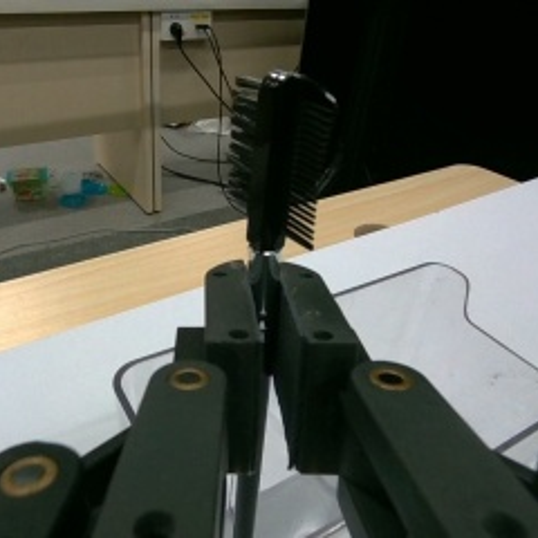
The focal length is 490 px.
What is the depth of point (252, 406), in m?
0.084
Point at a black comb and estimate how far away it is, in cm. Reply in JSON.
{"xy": [283, 106], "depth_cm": 9.8}
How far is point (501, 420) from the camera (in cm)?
16.6
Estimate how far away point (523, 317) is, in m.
0.319
